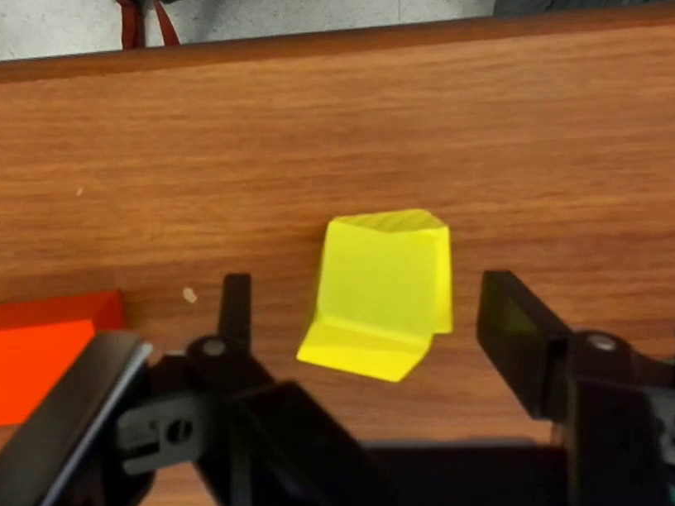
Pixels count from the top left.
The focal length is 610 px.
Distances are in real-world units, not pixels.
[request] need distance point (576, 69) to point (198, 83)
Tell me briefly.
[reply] Just about 0.114 meters.
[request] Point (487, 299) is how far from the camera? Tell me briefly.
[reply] 0.174 meters.
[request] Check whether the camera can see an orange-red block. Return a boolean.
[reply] True
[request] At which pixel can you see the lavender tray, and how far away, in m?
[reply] I can't find the lavender tray in this picture.
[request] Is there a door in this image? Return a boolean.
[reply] False
